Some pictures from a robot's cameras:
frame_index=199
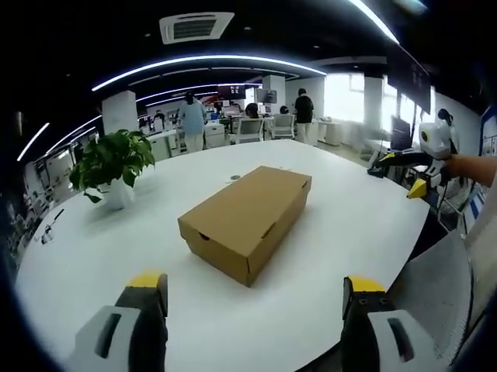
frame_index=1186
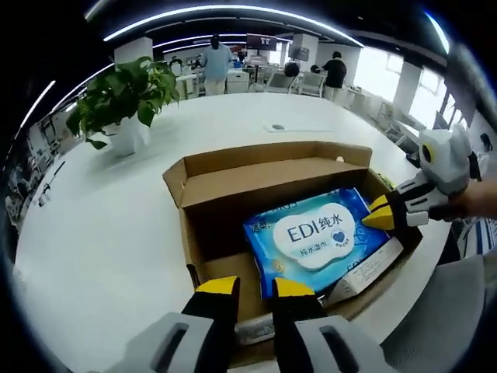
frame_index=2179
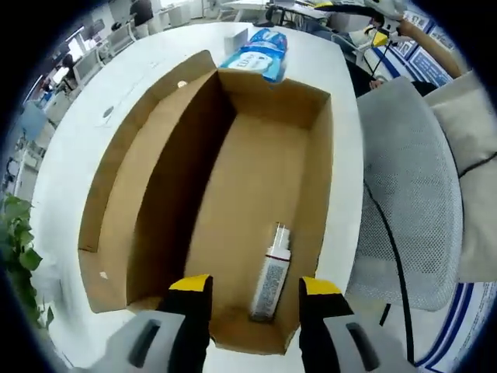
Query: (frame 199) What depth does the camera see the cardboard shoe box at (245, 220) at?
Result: It's about 27.0 cm away.
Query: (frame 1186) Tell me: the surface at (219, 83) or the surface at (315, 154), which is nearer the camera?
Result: That would be the surface at (315, 154).
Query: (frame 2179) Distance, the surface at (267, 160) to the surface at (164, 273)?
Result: Best guess: 20.1 cm.
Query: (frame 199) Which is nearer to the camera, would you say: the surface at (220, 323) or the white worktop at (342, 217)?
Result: It looks like the surface at (220, 323) is nearer.
